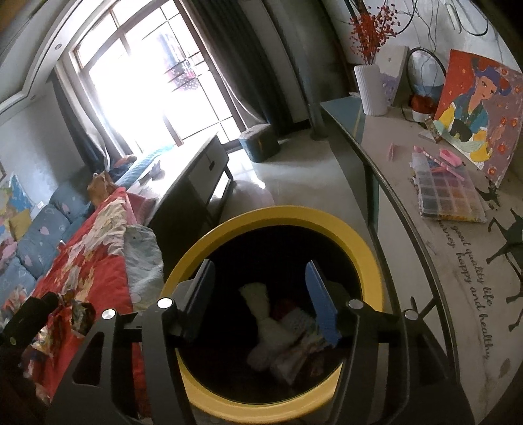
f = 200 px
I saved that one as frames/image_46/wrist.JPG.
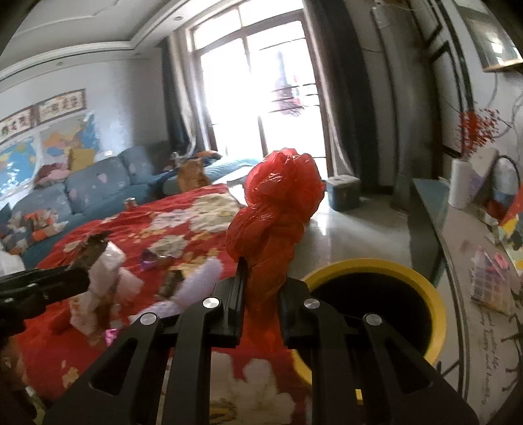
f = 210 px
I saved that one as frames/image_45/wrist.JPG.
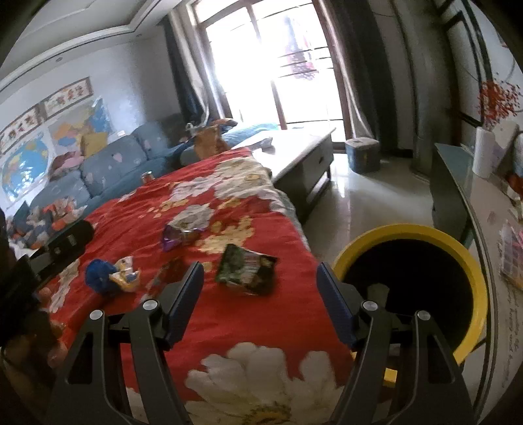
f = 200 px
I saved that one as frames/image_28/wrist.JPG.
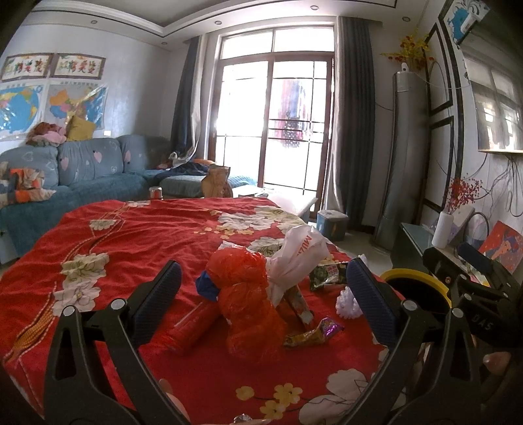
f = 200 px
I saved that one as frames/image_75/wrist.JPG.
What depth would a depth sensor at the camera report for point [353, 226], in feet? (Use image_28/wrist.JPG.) 3.5
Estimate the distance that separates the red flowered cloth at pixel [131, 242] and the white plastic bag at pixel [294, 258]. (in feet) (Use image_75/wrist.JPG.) 1.2
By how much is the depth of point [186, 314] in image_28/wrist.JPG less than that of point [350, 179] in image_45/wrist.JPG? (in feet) 5.1
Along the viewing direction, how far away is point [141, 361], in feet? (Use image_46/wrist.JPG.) 0.4
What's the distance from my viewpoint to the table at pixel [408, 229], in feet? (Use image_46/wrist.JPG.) 0.9
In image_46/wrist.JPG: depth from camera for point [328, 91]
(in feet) 4.1
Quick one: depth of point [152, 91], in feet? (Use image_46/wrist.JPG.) 5.9
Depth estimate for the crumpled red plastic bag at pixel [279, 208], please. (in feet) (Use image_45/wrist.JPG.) 0.4
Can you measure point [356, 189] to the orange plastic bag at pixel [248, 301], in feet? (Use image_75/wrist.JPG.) 6.7
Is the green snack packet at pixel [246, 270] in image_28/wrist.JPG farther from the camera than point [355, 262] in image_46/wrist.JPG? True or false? True
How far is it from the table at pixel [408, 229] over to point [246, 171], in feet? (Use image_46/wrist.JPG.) 4.8
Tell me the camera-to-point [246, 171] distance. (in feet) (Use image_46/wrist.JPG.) 5.4
